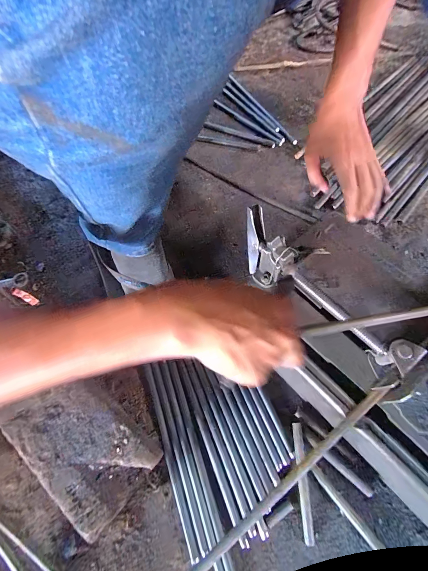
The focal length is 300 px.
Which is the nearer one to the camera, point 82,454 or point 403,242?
point 82,454

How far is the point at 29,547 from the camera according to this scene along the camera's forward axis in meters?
0.39

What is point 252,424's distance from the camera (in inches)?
17.27

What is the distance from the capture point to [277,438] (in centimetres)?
42.7

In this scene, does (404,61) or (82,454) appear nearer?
(82,454)

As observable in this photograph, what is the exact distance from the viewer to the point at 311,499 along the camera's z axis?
1.295 feet

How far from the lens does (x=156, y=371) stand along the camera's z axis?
478 millimetres

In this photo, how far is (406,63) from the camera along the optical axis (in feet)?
2.67

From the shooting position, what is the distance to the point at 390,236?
568 millimetres

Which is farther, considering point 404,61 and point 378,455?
point 404,61

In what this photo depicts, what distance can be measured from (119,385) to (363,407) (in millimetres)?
352

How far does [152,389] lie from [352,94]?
492 mm

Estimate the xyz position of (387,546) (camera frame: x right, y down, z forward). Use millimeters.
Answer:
(216, 325, 372)

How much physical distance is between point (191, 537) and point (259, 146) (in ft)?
2.38

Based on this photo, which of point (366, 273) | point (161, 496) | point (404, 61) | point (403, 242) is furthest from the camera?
point (404, 61)

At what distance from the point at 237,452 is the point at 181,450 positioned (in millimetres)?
81

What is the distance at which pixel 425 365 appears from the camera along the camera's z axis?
363 millimetres

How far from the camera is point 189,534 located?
1.279 ft

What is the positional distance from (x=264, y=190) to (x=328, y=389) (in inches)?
16.52

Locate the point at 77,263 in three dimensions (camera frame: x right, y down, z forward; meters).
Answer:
(-0.271, -0.043, 0.597)

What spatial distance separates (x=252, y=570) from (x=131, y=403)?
0.860 feet

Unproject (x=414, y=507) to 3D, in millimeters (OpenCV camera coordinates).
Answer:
(252, 279, 376)

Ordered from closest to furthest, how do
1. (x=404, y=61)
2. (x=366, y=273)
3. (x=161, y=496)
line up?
1. (x=161, y=496)
2. (x=366, y=273)
3. (x=404, y=61)
